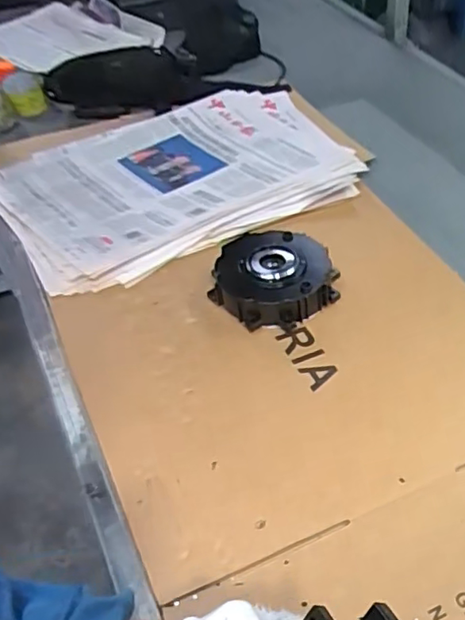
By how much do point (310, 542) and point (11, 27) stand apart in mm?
1539

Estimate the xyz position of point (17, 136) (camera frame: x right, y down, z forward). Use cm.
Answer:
(-41.4, -30.9, 137.3)

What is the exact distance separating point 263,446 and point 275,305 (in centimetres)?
22.6

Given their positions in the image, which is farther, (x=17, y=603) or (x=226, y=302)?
(x=226, y=302)

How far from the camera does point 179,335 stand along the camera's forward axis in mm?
848

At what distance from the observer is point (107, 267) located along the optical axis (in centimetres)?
94.7

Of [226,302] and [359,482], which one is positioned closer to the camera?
[359,482]

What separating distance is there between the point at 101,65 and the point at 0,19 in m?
0.511

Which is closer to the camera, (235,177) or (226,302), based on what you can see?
(226,302)

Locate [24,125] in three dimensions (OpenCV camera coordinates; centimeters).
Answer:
(-39.9, -33.3, 137.8)

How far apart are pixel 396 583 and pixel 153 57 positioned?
1192 mm

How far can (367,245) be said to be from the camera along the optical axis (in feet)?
3.128

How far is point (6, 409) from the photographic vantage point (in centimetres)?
185.5

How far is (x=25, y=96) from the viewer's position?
1382 millimetres

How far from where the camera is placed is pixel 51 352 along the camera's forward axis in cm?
86.9

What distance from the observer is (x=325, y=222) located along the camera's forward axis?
1.020 meters

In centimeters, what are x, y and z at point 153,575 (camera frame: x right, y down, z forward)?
(-8.5, 28.1, 55.7)

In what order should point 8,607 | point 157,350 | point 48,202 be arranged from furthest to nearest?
point 48,202, point 157,350, point 8,607

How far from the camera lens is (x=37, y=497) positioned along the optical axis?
4.997 feet

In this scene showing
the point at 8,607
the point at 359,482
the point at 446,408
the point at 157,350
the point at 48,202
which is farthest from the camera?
the point at 48,202

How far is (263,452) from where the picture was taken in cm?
67.5

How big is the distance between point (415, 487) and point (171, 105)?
997 mm

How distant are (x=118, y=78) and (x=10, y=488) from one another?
40.02 inches
